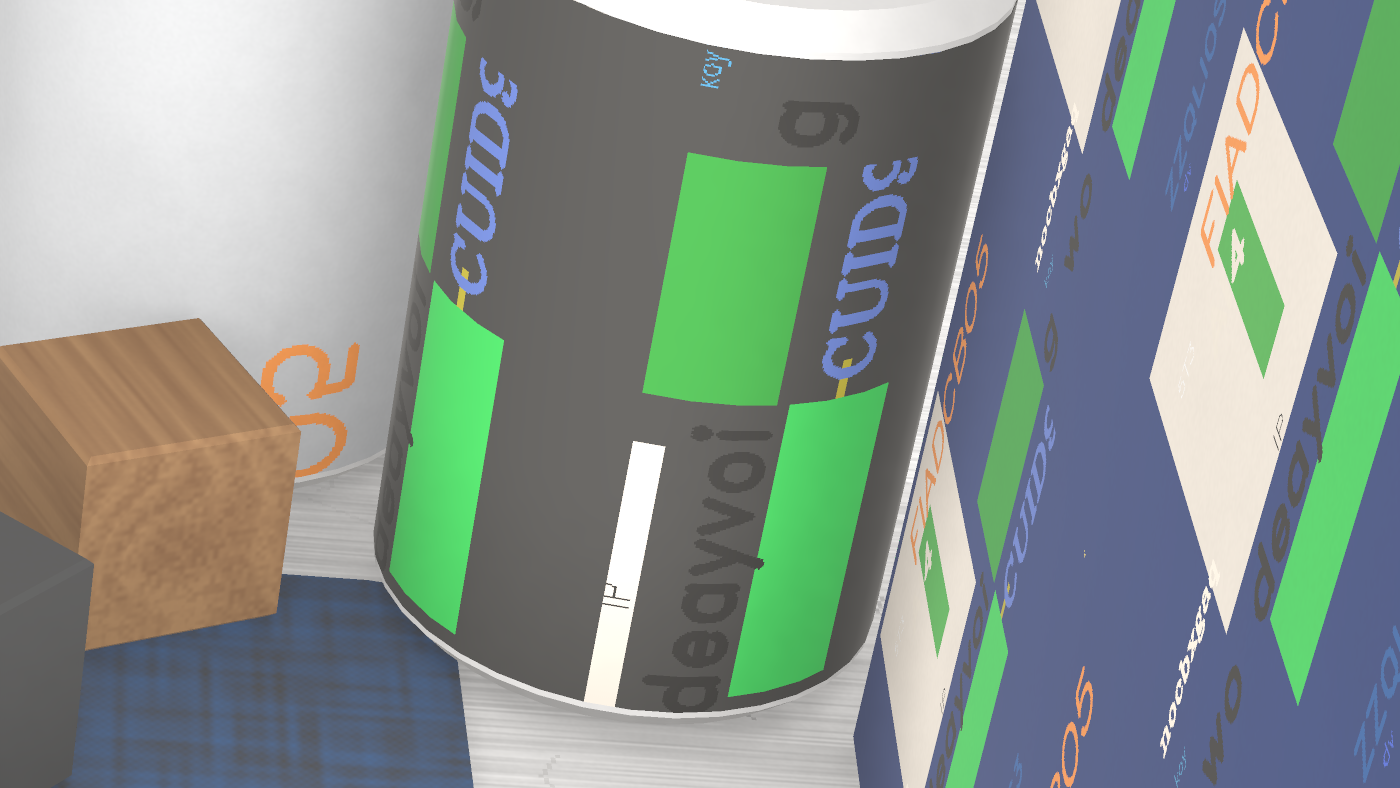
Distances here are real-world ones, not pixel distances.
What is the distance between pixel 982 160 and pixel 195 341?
0.220 m

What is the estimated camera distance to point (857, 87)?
0.458m

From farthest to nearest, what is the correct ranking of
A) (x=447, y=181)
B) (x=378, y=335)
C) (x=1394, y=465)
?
1. (x=378, y=335)
2. (x=447, y=181)
3. (x=1394, y=465)

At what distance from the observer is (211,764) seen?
0.483 metres

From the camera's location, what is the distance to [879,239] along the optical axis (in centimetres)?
47.4

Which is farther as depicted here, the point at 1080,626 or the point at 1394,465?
the point at 1080,626

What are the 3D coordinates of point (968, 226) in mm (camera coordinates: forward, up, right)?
(666, 31, 49)

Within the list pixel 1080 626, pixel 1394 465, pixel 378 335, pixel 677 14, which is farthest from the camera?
pixel 378 335

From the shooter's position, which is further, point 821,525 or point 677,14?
point 821,525

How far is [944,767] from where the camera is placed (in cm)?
44.9

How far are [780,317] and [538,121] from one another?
0.132 ft

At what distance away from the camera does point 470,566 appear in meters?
0.500

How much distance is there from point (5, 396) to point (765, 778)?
0.118 metres

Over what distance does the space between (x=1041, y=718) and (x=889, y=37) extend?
100 millimetres

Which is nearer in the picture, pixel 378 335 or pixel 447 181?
pixel 447 181

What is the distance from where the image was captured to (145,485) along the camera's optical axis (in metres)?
0.490

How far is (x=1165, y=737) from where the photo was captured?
13.68 inches

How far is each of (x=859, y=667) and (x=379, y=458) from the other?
0.083 m

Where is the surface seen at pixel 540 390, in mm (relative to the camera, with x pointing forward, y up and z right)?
(482, 0, -21)

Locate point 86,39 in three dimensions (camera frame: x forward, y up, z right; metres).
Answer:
(0.506, 0.049, -0.085)

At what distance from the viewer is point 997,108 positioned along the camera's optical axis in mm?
713

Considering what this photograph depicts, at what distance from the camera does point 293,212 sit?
1.696 ft

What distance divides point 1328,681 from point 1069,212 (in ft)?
0.421
